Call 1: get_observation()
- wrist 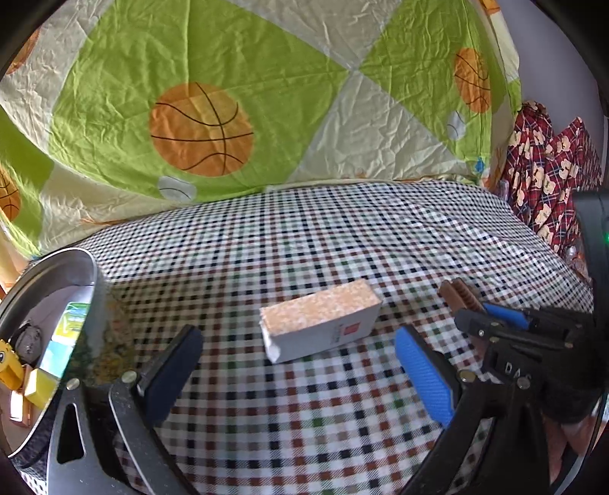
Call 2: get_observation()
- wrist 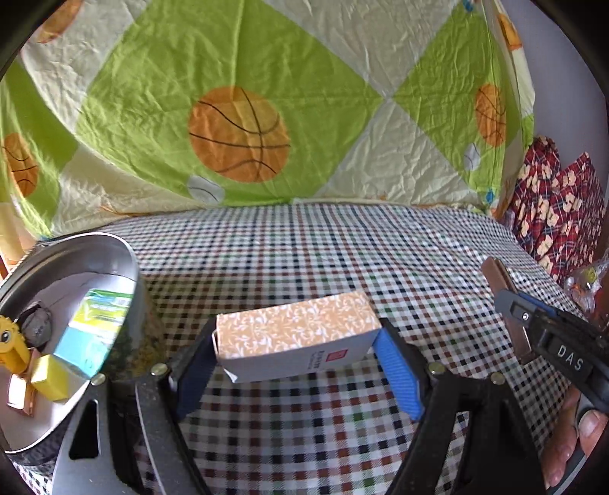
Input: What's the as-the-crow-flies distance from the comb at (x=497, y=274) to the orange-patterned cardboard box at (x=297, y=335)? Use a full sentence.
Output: Measured point to point, the comb at (x=497, y=274) and the orange-patterned cardboard box at (x=297, y=335) are 0.169 metres apart.
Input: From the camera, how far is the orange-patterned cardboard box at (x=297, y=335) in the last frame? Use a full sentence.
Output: In camera coordinates, the orange-patterned cardboard box at (x=297, y=335) in the last frame has a depth of 0.098 metres.
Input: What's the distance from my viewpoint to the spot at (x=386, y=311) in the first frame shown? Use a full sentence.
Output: The distance from the camera to the spot at (x=386, y=311) in the first frame shown comes out to 0.185 metres.
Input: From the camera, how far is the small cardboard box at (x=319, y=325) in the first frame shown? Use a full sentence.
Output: The picture puts the small cardboard box at (x=319, y=325) in the first frame shown at a depth of 0.134 metres.
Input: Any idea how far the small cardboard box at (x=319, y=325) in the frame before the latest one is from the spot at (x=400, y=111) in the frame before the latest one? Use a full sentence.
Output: The distance of the small cardboard box at (x=319, y=325) in the frame before the latest one from the spot at (x=400, y=111) in the frame before the latest one is about 0.388 metres.
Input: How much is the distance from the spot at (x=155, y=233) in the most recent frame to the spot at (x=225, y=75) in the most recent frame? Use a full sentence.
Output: Taking depth into account, the spot at (x=155, y=233) in the most recent frame and the spot at (x=225, y=75) in the most recent frame are 0.261 metres apart.
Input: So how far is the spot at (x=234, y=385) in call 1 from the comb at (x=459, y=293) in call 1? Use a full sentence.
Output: A string stretched from the spot at (x=234, y=385) in call 1 to the comb at (x=459, y=293) in call 1 would measure 0.196 metres.
